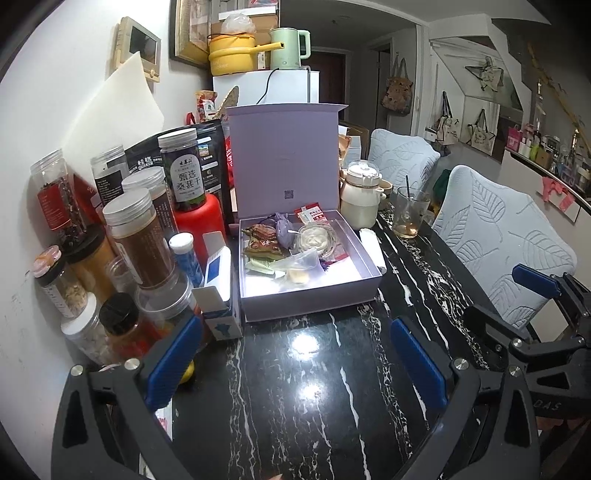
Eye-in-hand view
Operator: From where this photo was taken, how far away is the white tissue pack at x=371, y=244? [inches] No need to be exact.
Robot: 18 inches
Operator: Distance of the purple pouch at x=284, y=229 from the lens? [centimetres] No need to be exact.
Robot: 43 centimetres
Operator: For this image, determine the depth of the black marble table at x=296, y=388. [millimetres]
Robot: 255 millimetres
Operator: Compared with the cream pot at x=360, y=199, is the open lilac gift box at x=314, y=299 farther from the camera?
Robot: no
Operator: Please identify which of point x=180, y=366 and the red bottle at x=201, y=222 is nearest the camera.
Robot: point x=180, y=366
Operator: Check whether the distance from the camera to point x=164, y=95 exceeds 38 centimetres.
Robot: yes
